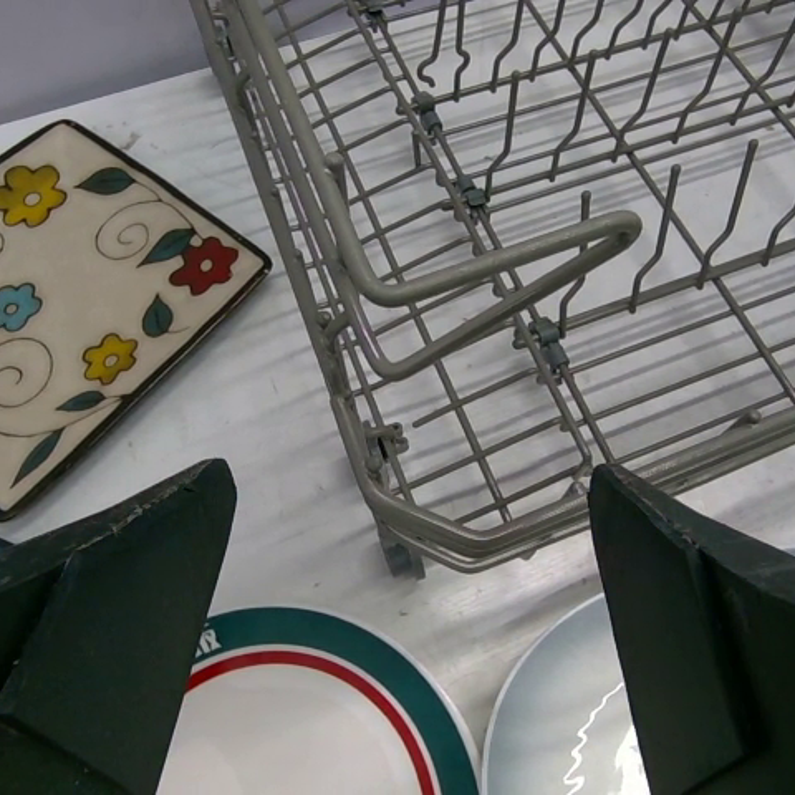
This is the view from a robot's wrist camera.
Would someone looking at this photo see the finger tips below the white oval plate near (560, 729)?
No.
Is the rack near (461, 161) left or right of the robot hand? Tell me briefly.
Confirmed: right.
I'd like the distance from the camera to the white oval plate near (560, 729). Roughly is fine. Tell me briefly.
Close to 29 centimetres.
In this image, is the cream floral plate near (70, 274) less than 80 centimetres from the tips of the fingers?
Yes.
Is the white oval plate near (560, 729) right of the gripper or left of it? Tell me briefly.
Confirmed: right.
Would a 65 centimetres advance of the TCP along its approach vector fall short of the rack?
No.
